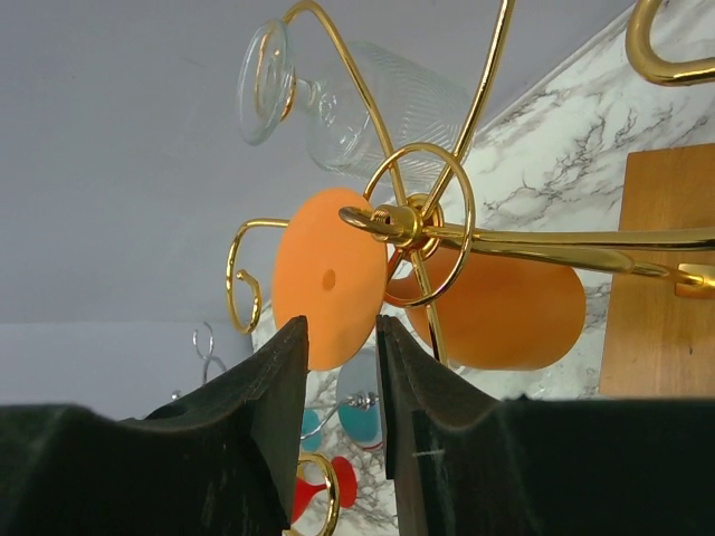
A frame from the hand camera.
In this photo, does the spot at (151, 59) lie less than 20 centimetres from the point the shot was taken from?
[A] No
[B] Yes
[A]
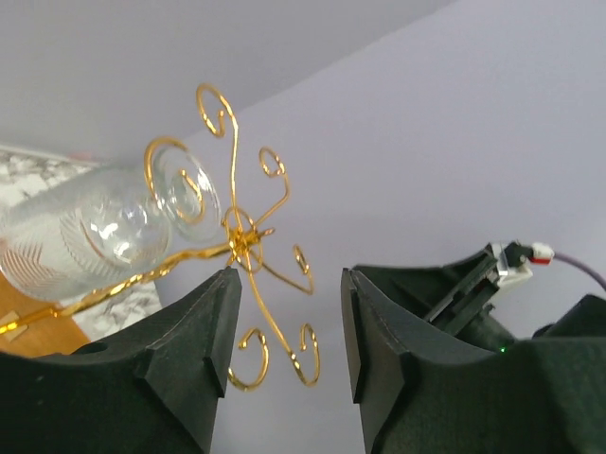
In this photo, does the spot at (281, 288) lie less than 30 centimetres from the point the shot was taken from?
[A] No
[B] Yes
[A]
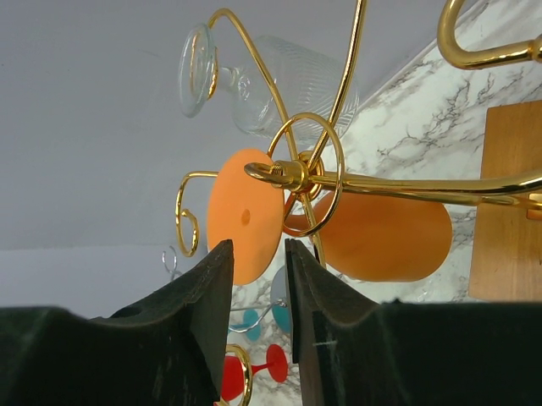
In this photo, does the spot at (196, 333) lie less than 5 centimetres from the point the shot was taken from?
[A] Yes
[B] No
[B]
